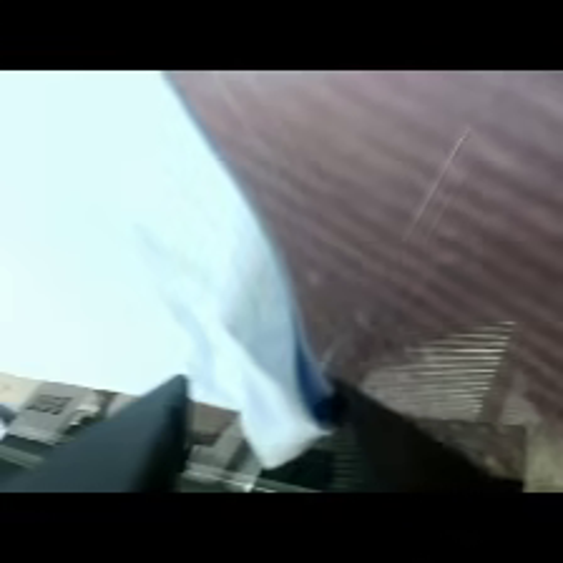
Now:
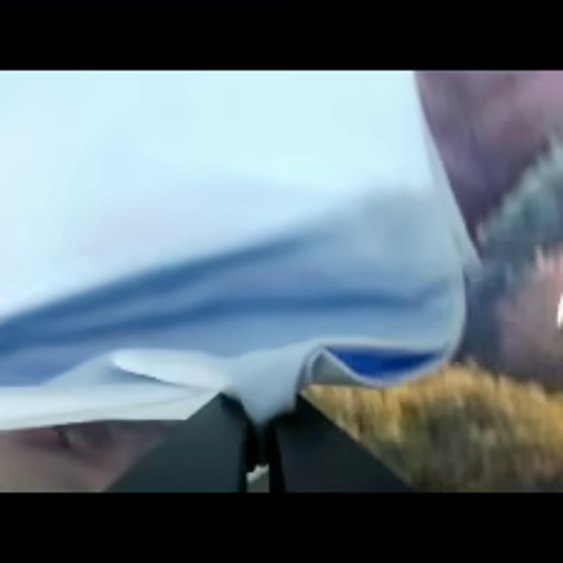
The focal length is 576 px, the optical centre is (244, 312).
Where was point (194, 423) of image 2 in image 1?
on the gripper
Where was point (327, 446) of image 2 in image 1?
on the gripper
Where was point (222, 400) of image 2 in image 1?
on the gripper
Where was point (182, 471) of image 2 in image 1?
on the gripper
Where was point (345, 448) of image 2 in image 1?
on the gripper
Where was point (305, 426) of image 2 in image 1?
on the gripper
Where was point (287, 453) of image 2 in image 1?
on the gripper
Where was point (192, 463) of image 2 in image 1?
on the gripper
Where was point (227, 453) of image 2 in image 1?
on the gripper
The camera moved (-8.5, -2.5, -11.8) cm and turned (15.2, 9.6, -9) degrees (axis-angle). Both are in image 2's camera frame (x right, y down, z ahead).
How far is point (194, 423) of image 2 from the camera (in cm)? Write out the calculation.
Match in image 1: it moves with the camera, so can't triangulate
Depth by eye ≈ 12.8 cm
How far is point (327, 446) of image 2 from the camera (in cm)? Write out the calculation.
Match in image 1: it moves with the camera, so can't triangulate
Depth by eye ≈ 11.7 cm
